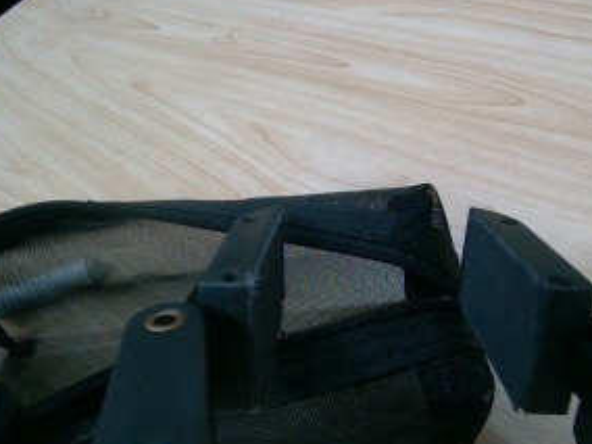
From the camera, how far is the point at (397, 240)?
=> 142 millimetres from the camera.
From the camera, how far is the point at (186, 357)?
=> 62 millimetres from the camera.
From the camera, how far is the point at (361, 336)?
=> 106 millimetres from the camera.
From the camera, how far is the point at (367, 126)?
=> 222 millimetres from the camera.
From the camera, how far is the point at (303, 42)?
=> 279 millimetres from the camera.
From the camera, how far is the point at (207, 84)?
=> 287 millimetres from the camera.
